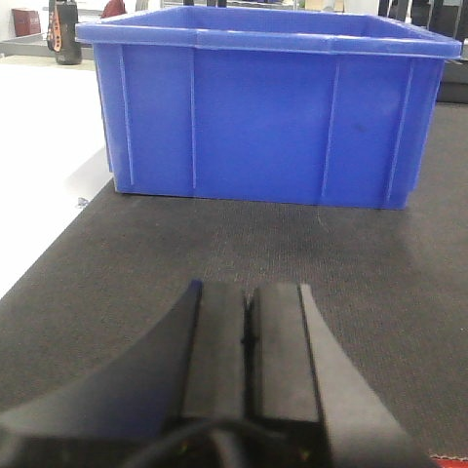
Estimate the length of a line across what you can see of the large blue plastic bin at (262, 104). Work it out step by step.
True span ≈ 32.7 cm
Edge pixels: (99, 95), (432, 115)
Apparent span = √((432 - 99)² + (115 - 95)²) = 334 px
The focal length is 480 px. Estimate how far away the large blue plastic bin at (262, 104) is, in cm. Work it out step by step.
Depth = focal length · true span / apparent span = 480 · 32.7 / 334 = 47.0 cm
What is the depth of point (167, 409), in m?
0.068
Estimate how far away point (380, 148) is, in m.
0.482
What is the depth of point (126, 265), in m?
0.395
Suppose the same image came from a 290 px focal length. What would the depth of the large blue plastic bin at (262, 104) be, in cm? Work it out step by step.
Depth = focal length · true span / apparent span = 290 · 32.7 / 334 = 28.4 cm
